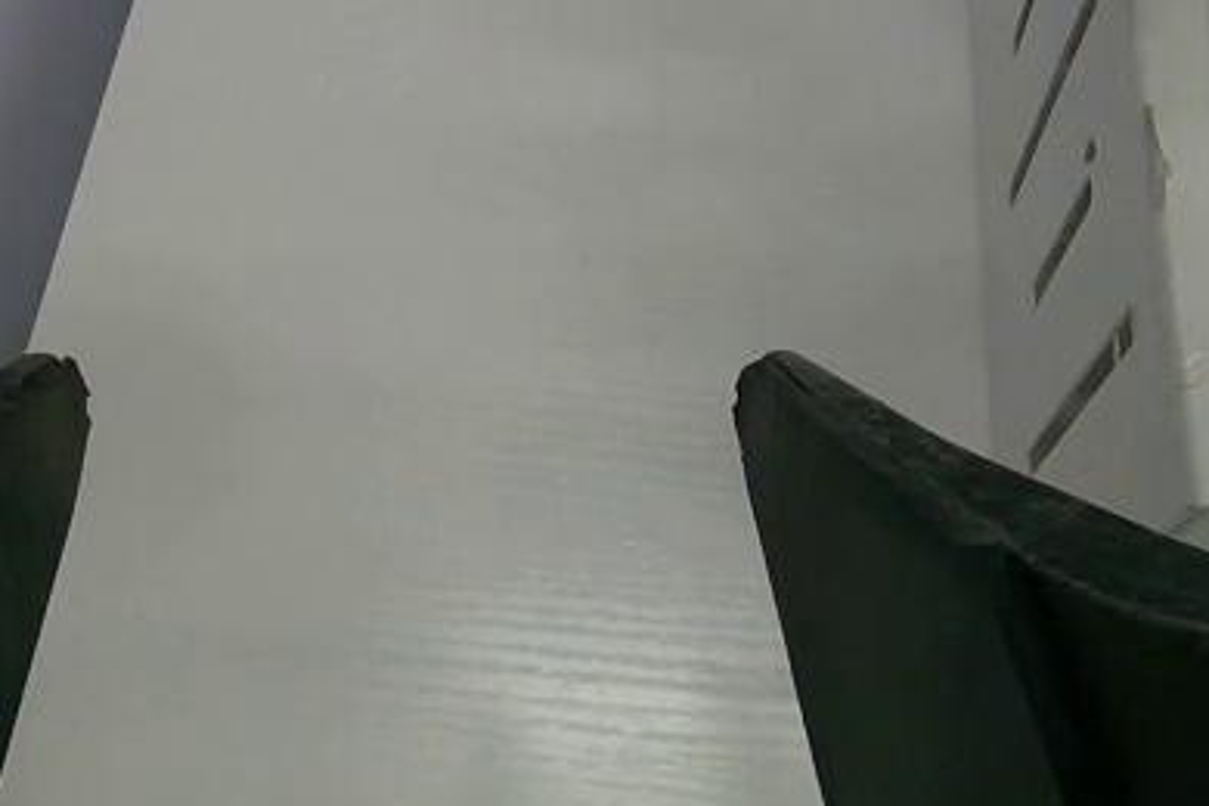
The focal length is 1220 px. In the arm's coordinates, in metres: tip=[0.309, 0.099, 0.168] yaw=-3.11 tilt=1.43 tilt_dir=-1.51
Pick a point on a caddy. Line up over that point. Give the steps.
Caddy: pixel (1095, 193)
Spot straight below the gripper: (566, 643)
Offset right in the image ≈ 0.105 m
Offset up in the image ≈ 0.047 m
Image right, in the arm's axes = (cos(yaw), sin(yaw)) = (cos(-3.11), sin(-3.11)) = (-1.000, -0.032)
Image up, in the arm's axes = (-sin(yaw), cos(yaw)) = (0.032, -1.000)
Move = offset right * image right + offset up * image up = 0.105 * (-1.000, -0.032) + 0.047 * (0.032, -1.000) = (-0.103, -0.050) m
Goal = tip + move = (0.309, 0.099) + (-0.103, -0.050) = (0.206, 0.049) m
Distance to move = sqrt((-0.103)^2 + (-0.050)^2) = 0.114 m
Lined up already (within 0.02 m)? 0.114 >= 0.02, so no
